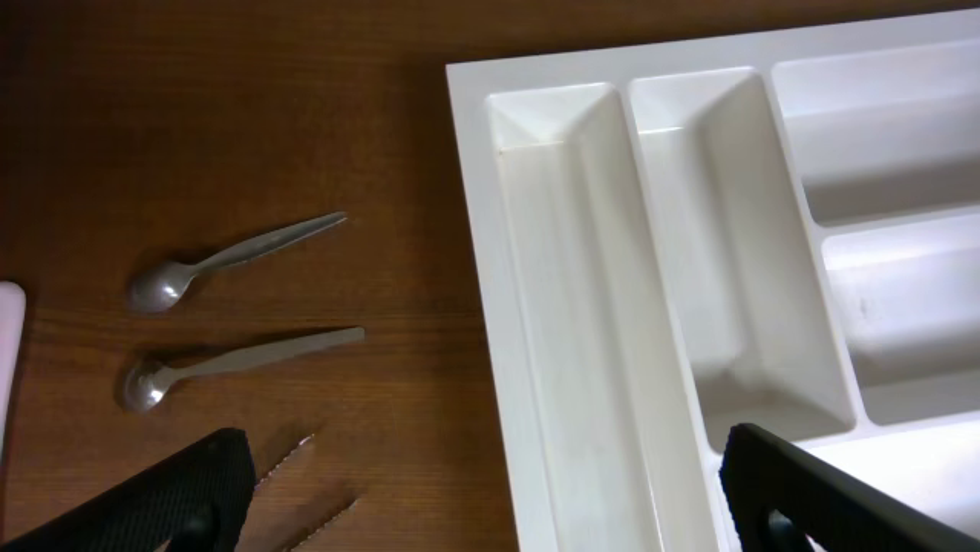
Input: How far in front of the tool tip does the spoon at (x=158, y=289) sit along the approach axis, ignoring sideways offset? [centimeters]
Output: 17.1 centimetres.
Input: How far left or right should I steer the arm to line up with the spoon at (x=158, y=289)? [centimeters]
Output: Left 18.4 centimetres.
